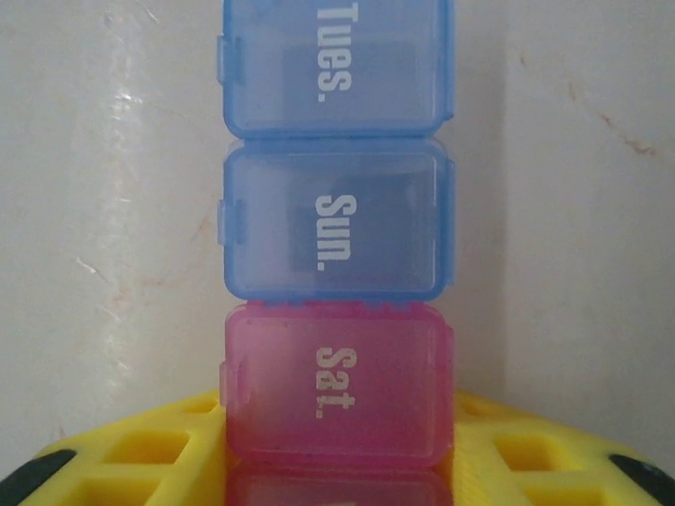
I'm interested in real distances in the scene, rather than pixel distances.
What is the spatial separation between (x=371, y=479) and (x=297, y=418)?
16 mm

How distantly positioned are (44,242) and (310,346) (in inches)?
2.93

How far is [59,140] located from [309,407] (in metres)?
0.085

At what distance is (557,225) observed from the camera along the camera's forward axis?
3.63 inches

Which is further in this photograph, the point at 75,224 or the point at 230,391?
the point at 75,224

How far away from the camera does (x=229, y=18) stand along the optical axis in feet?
0.234

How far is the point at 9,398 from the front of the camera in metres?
0.103

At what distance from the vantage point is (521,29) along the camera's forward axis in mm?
90

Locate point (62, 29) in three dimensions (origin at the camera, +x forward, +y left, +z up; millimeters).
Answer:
(97, 64, 52)

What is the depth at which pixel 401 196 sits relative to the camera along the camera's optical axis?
0.231 ft

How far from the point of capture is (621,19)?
89mm

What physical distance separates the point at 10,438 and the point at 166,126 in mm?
87

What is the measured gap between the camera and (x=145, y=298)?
0.099 m

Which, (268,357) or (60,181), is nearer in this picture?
(268,357)

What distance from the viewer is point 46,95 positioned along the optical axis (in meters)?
0.098

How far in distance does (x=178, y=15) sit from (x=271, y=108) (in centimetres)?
4.5

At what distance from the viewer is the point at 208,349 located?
0.099 metres

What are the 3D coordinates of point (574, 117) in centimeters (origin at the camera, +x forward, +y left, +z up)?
(9.1, -5.1, 2.9)

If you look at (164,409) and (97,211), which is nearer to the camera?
(164,409)

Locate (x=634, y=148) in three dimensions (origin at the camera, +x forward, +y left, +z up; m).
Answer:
(0.090, -0.063, 0.022)

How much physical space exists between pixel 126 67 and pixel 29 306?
0.204 feet
